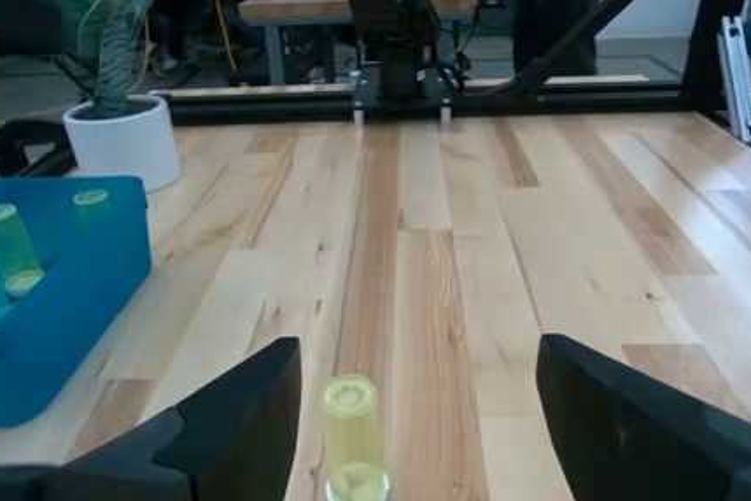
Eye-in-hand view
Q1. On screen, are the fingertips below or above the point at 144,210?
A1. below

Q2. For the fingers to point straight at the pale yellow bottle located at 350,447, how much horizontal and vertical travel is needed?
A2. left 0.8 inches, down 3.5 inches

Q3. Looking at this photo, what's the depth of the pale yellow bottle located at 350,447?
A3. 8.8 inches

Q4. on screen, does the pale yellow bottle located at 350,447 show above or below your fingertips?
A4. below

